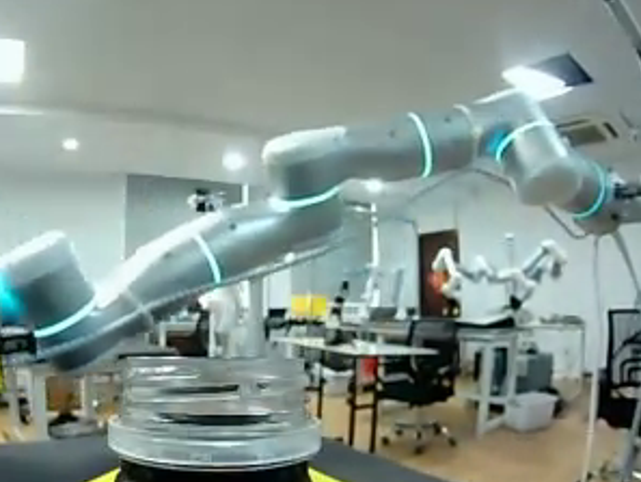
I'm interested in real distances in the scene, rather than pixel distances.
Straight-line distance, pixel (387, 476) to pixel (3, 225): 4.63 meters.
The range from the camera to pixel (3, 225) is 3.79 meters.
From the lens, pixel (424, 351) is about 2.84 meters away.
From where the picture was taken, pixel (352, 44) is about 2.85 meters away.
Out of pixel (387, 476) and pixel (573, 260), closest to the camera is pixel (387, 476).
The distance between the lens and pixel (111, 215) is 4.47 meters.
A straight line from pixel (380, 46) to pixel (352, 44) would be 0.20 meters long.
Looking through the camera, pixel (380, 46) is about 2.89 meters away.
